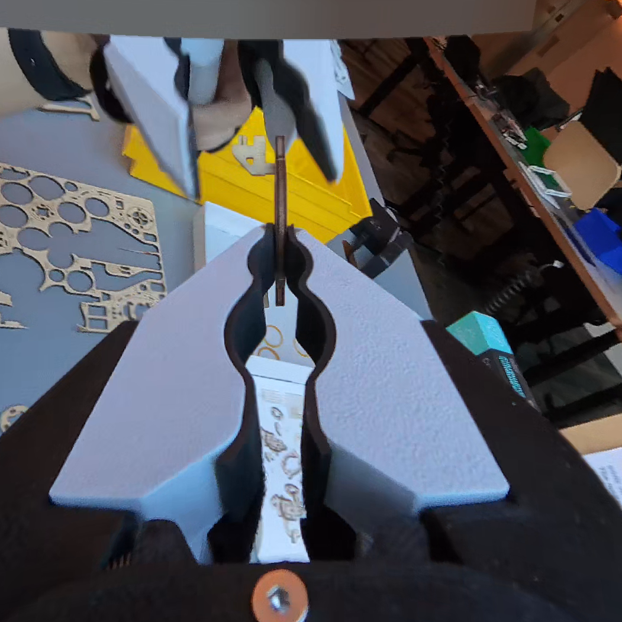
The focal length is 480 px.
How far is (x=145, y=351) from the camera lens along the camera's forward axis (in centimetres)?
8.7

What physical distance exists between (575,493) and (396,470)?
2.4cm

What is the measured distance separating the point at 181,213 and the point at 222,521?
0.317 m

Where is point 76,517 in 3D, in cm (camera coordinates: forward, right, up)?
(6.3, -3.1, -2.6)

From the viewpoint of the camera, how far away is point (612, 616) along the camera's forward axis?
0.189 ft

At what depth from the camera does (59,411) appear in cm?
7.6

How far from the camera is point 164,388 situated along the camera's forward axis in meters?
0.080

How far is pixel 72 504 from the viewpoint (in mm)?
65

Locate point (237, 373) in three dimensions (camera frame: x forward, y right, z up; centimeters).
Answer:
(9.2, -1.5, -1.1)

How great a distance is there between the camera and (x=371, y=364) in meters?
0.087

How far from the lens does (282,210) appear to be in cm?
13.6

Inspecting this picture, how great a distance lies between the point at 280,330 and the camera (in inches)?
21.03

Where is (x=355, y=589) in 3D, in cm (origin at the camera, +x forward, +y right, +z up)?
(5.4, 0.4, -2.9)

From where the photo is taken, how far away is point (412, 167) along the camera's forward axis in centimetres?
336.1
